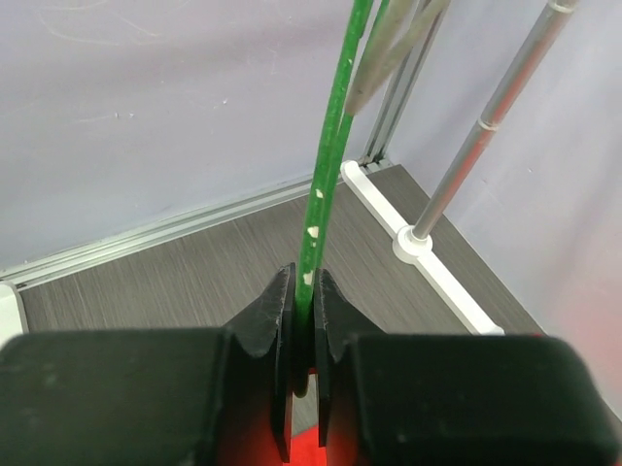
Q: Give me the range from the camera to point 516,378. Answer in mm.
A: ~32 millimeters
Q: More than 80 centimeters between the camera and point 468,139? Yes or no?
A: no
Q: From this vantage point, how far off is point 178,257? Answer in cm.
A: ~54.1 centimeters
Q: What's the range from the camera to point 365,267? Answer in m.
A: ~0.581 meters
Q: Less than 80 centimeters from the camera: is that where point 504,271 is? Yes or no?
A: yes
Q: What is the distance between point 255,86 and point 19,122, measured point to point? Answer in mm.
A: ~267 millimeters
